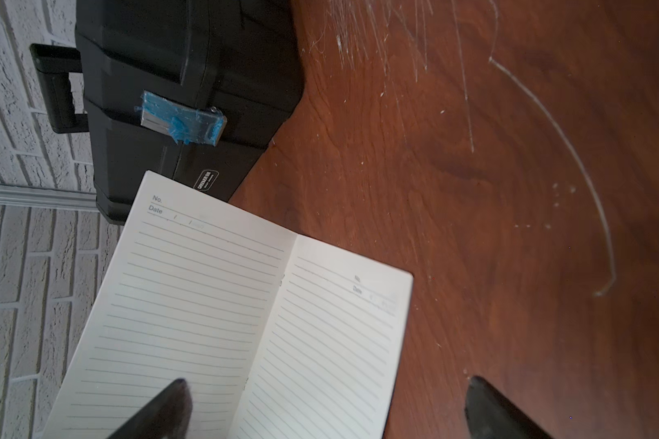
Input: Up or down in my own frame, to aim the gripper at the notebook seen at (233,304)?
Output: down
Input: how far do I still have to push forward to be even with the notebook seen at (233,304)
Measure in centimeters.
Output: 15
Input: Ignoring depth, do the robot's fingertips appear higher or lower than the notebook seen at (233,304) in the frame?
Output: Lower.
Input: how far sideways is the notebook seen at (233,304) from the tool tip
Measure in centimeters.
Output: left: 10
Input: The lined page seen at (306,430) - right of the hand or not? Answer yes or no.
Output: No.
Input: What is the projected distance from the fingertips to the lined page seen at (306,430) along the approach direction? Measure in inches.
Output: 3
